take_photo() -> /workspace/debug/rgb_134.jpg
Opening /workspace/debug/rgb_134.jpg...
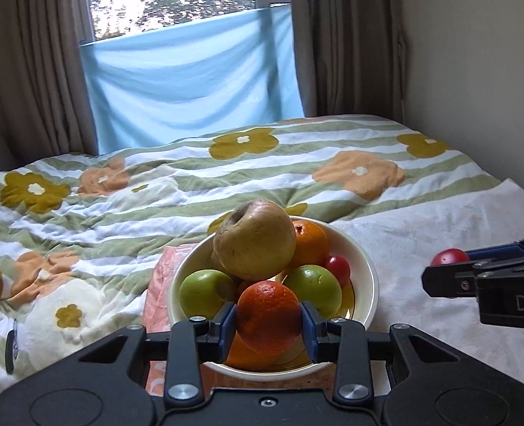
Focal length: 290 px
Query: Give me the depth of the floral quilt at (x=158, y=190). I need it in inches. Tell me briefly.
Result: The floral quilt at (x=158, y=190) sits 35.3 inches from the camera.
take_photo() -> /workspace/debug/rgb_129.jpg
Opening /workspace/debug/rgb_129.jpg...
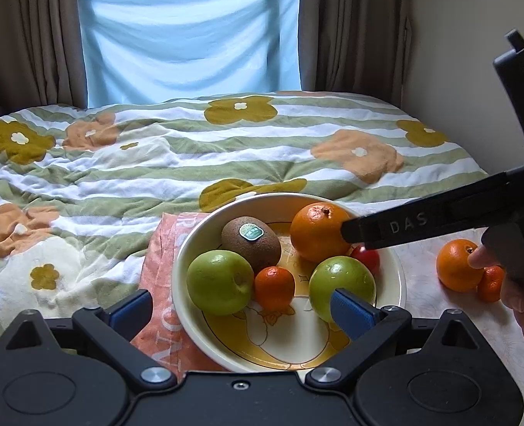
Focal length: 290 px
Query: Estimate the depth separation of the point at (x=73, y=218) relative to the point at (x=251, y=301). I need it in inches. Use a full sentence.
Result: The depth of the point at (x=73, y=218) exceeds that of the point at (x=251, y=301) by 15.1 inches.
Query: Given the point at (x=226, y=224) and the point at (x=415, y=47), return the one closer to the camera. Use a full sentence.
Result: Out of the point at (x=226, y=224) and the point at (x=415, y=47), closest to the camera is the point at (x=226, y=224).
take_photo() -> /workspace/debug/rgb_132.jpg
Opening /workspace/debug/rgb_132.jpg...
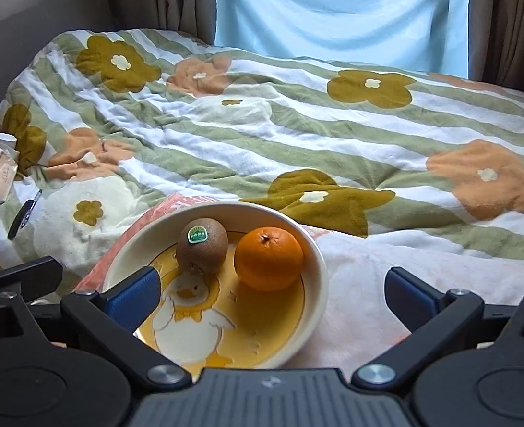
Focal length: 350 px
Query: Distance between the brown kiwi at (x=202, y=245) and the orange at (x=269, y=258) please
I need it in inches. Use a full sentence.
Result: From the brown kiwi at (x=202, y=245) to the orange at (x=269, y=258) it is 2.7 inches.
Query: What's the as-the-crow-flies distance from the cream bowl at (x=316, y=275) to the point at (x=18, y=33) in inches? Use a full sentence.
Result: The straight-line distance between the cream bowl at (x=316, y=275) and the point at (x=18, y=33) is 54.2 inches.
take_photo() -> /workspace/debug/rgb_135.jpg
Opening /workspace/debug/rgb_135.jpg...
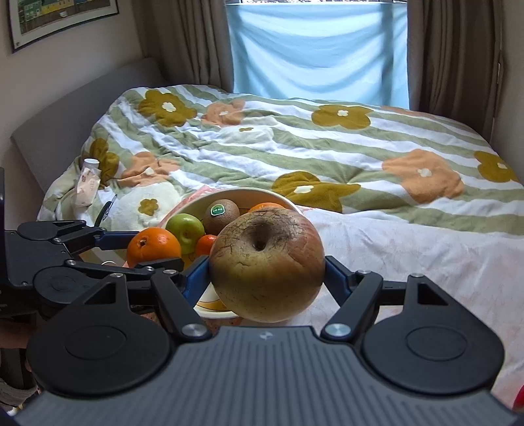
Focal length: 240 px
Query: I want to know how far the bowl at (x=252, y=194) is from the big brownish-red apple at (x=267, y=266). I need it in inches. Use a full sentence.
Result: The actual distance between the bowl at (x=252, y=194) and the big brownish-red apple at (x=267, y=266) is close to 9.7 inches.
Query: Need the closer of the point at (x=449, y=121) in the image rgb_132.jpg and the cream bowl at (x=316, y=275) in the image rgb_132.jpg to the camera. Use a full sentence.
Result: Of the point at (x=449, y=121) in the image rgb_132.jpg and the cream bowl at (x=316, y=275) in the image rgb_132.jpg, the camera is closer to the cream bowl at (x=316, y=275) in the image rgb_132.jpg.
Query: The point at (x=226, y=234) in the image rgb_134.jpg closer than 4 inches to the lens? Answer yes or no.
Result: no
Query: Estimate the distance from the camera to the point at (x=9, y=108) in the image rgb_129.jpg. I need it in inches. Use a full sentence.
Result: The camera is separated from the point at (x=9, y=108) in the image rgb_129.jpg by 37.9 inches.
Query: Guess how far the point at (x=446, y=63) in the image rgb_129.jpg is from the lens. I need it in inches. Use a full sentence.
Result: The camera is separated from the point at (x=446, y=63) in the image rgb_129.jpg by 37.8 inches.
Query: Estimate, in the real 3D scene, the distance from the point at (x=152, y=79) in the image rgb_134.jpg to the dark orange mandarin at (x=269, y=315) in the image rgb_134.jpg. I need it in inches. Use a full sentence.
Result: distance from the point at (x=152, y=79) in the image rgb_134.jpg to the dark orange mandarin at (x=269, y=315) in the image rgb_134.jpg is roughly 60.0 inches
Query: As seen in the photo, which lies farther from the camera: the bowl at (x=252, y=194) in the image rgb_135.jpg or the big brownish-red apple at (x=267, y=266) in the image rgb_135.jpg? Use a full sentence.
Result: Given the bowl at (x=252, y=194) in the image rgb_135.jpg and the big brownish-red apple at (x=267, y=266) in the image rgb_135.jpg, the farther one from the lens is the bowl.
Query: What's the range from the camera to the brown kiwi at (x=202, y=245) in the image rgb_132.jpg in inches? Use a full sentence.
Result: Relative to the camera, the brown kiwi at (x=202, y=245) in the image rgb_132.jpg sits at a depth of 12.8 inches.
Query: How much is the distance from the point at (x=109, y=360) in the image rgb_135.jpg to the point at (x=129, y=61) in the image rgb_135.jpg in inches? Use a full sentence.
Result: The Euclidean distance from the point at (x=109, y=360) in the image rgb_135.jpg to the point at (x=129, y=61) in the image rgb_135.jpg measures 70.7 inches.
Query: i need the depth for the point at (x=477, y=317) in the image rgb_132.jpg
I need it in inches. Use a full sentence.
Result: The point at (x=477, y=317) in the image rgb_132.jpg sits 3.1 inches from the camera.
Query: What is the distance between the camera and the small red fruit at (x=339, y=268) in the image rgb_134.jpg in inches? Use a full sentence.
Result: The small red fruit at (x=339, y=268) in the image rgb_134.jpg sits 10.6 inches from the camera.
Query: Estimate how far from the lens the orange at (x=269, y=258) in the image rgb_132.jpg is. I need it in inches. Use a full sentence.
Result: The camera sees the orange at (x=269, y=258) in the image rgb_132.jpg at a depth of 11.8 inches.
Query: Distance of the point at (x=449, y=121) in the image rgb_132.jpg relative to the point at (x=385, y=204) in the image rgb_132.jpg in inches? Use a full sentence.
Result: The real-world distance between the point at (x=385, y=204) in the image rgb_132.jpg and the point at (x=449, y=121) in the image rgb_132.jpg is approximately 16.3 inches.
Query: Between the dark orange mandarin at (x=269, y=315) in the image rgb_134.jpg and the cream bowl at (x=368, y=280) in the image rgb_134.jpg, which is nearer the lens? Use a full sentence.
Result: Comparing how far the cream bowl at (x=368, y=280) in the image rgb_134.jpg and the dark orange mandarin at (x=269, y=315) in the image rgb_134.jpg are from the camera, the nearer is the dark orange mandarin.
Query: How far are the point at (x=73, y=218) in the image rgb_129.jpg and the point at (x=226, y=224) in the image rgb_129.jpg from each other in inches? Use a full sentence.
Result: A string stretched from the point at (x=73, y=218) in the image rgb_129.jpg to the point at (x=226, y=224) in the image rgb_129.jpg would measure 22.1 inches.
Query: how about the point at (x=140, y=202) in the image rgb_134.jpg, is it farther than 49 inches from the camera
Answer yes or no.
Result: no
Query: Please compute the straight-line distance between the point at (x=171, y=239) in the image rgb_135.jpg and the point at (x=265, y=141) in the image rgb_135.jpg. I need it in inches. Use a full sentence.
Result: A straight line from the point at (x=171, y=239) in the image rgb_135.jpg to the point at (x=265, y=141) in the image rgb_135.jpg would be 29.9 inches long.
